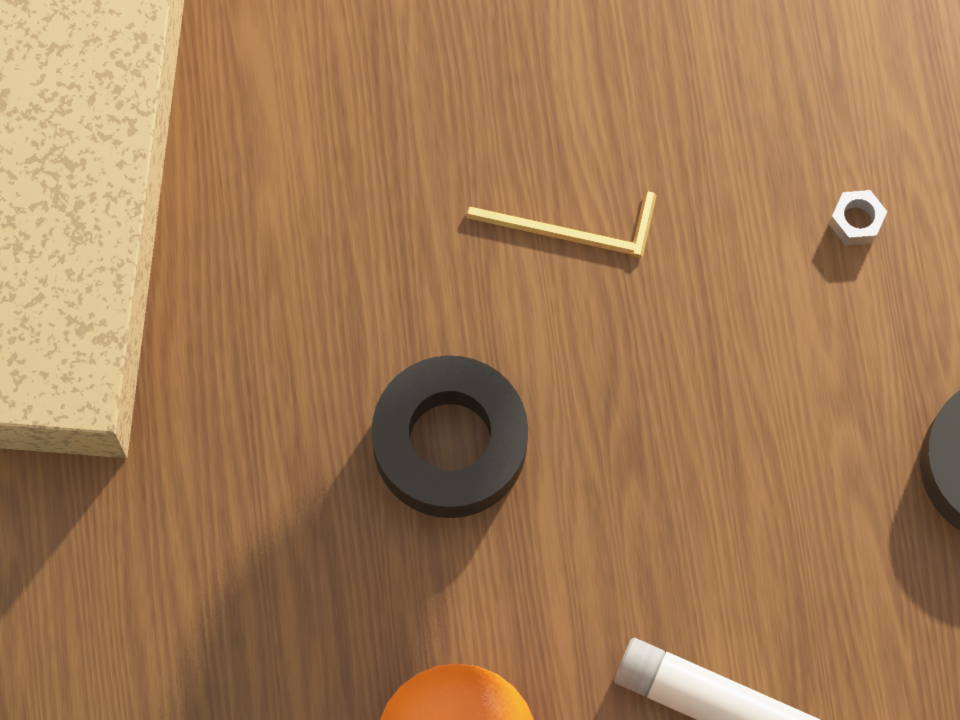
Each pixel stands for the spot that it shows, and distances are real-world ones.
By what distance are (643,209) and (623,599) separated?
0.525ft

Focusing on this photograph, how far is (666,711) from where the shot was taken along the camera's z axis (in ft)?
3.188

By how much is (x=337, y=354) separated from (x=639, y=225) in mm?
133

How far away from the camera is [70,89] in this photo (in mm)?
1003

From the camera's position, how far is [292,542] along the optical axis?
0.989 m

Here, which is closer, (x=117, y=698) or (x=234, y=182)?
(x=117, y=698)

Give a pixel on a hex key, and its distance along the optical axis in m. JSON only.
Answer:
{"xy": [575, 234], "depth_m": 1.023}

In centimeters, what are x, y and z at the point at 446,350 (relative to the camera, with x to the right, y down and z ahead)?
(-1.3, -0.4, 101.3)

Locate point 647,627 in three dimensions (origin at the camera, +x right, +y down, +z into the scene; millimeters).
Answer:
(65, 104, 981)

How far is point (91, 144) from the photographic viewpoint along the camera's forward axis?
99.7cm

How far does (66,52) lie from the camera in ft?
3.307

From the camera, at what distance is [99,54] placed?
1.008 m

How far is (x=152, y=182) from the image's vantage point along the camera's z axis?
1007 millimetres

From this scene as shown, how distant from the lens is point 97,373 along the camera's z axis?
3.180 ft

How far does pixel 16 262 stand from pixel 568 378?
0.221m

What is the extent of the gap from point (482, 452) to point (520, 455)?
0.025 meters
